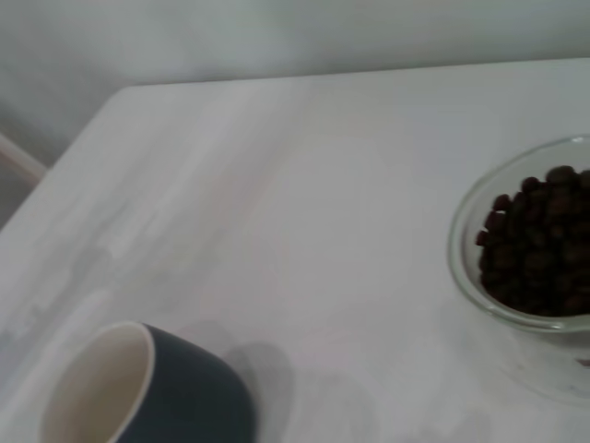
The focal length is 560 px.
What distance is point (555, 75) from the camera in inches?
14.39

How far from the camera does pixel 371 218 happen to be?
1.251ft

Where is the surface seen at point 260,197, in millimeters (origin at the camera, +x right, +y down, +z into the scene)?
(-34, -22, 468)

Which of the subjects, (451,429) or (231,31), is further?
(231,31)

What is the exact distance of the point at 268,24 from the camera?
0.528 m

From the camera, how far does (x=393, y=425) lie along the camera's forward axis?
0.286m

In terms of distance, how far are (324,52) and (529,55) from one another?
0.622 feet

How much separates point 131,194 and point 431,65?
1.113 ft

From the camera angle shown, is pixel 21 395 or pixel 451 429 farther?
pixel 21 395

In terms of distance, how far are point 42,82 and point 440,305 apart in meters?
0.908

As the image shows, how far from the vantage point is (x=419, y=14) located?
1.382 ft

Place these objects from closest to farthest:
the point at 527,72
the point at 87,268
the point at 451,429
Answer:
the point at 451,429 < the point at 527,72 < the point at 87,268

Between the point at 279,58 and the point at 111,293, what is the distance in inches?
11.09

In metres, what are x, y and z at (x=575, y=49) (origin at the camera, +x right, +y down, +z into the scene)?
(0.182, -0.115, 0.374)

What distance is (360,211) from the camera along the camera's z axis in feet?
1.280

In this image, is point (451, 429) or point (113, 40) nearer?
point (451, 429)

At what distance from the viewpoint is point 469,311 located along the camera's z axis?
300mm

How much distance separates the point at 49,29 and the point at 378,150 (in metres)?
0.590

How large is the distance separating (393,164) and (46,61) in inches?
28.11

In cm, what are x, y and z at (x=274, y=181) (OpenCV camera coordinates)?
(-2.3, -3.5, 47.1)

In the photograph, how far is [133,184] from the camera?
0.617 m

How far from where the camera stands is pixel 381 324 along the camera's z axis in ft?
1.068

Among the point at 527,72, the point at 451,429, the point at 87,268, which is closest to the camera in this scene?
the point at 451,429
